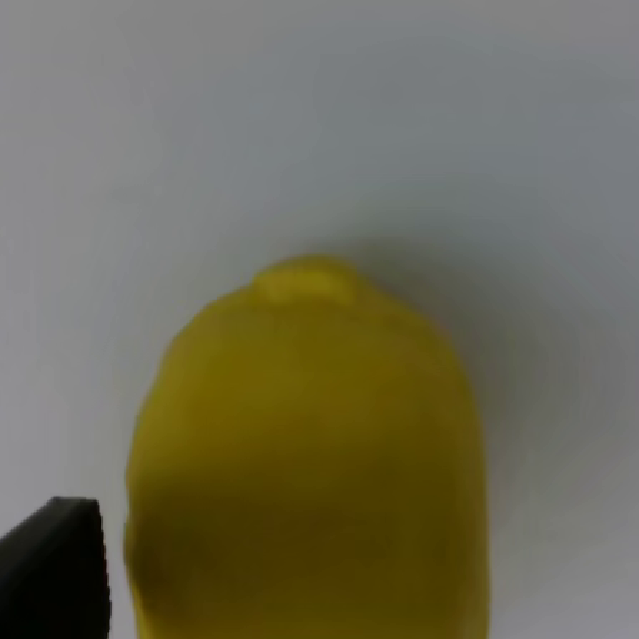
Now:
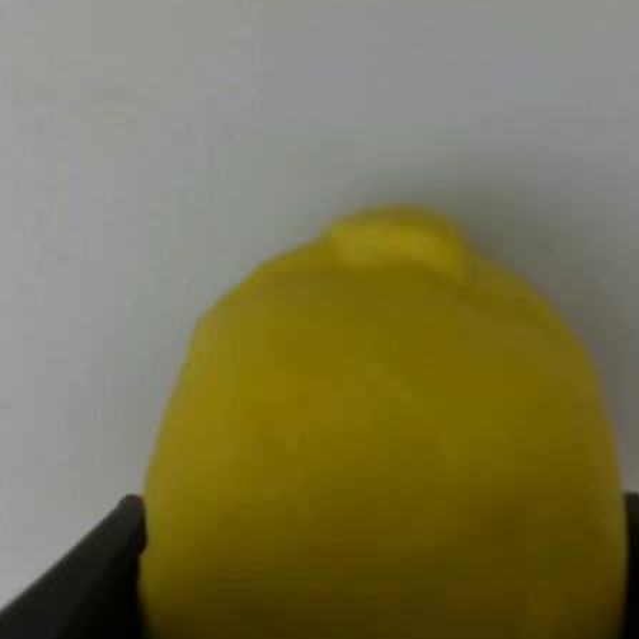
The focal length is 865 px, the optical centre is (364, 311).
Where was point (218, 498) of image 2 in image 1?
[217, 454]
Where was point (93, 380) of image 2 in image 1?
[110, 412]
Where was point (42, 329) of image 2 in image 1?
[66, 372]
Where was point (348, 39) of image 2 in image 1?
[298, 126]
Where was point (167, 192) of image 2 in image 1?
[164, 254]
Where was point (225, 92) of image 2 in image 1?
[205, 173]
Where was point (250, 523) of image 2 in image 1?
[241, 469]
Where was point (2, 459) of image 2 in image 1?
[37, 484]
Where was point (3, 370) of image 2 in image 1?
[36, 409]
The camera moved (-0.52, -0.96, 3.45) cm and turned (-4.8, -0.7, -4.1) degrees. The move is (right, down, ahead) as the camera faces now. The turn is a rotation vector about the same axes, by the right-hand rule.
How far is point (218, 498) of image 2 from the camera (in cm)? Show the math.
Same point in image 1: (217, 454)
Lens distortion: small
Corrected for the turn = (217, 454) rotated by (4.8, 0.7, 4.1) degrees = (222, 370)
Parallax in y = 370 - 498 = -128 px
Pixels from centre = 370 - 311 = 59 px
Depth = (focal length * move down - pixels from centre * move ahead) / parallax = (865 * (-0.96) - 59 * 3.45) / (-128) = (-830.4 - 203.55) / (-128) = -1033.95 / (-128) = 8.1 cm
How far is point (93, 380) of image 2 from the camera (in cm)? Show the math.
Same point in image 1: (110, 412)
Lens distortion: small
Corrected for the turn = (110, 412) rotated by (4.8, 0.7, 4.1) degrees = (119, 321)
Parallax in y = 321 - 380 = -59 px
Pixels from centre = 321 - 311 = 10 px
Depth = (focal length * move down - pixels from centre * move ahead) / parallax = (865 * (-0.96) - 10 * 3.45) / (-59) = (-830.4 - 34.5) / (-59) = -864.9 / (-59) = 14.7 cm
